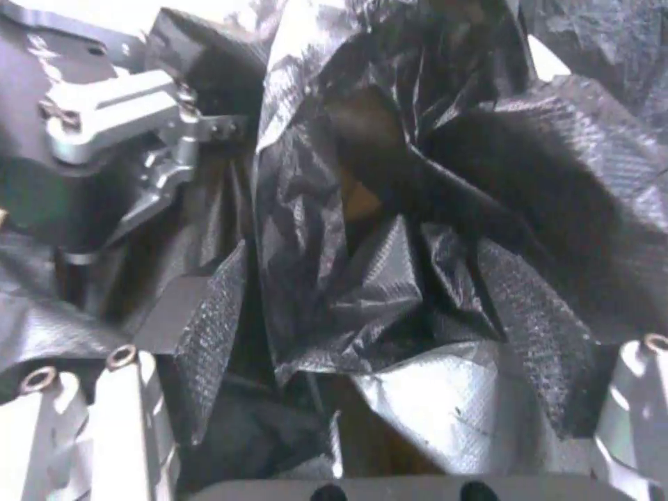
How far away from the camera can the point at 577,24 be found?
26.0 centimetres

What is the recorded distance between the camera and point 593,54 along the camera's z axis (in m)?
0.257

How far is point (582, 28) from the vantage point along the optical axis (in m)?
0.259
